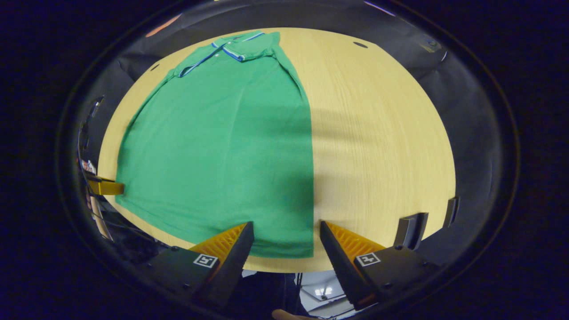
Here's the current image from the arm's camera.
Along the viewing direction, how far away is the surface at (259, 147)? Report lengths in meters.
0.151
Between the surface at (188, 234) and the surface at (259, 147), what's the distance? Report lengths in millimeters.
156
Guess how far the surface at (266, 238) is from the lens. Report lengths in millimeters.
130
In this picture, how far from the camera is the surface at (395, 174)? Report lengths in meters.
0.143
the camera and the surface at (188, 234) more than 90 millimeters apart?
yes
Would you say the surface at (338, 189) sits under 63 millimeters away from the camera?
no
